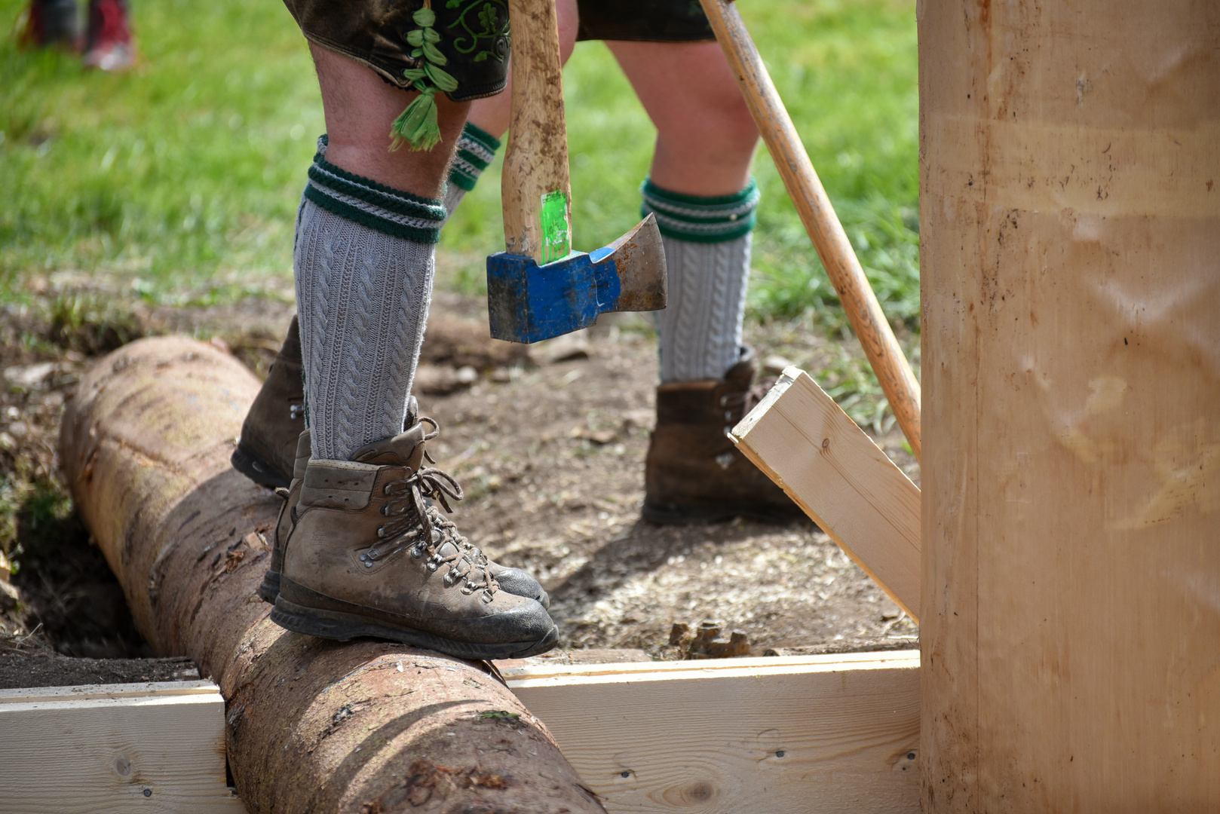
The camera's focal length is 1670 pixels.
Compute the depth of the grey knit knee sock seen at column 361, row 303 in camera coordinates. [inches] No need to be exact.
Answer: About 65 in.
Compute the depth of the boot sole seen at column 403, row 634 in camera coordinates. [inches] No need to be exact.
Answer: About 66 in.
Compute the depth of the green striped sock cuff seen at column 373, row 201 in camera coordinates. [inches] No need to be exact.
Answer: About 64 in.
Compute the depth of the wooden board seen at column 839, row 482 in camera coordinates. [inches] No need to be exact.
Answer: About 67 in.
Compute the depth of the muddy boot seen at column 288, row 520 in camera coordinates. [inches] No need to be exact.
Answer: About 68 in.
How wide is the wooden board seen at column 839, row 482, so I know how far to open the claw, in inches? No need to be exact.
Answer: About 4 in.
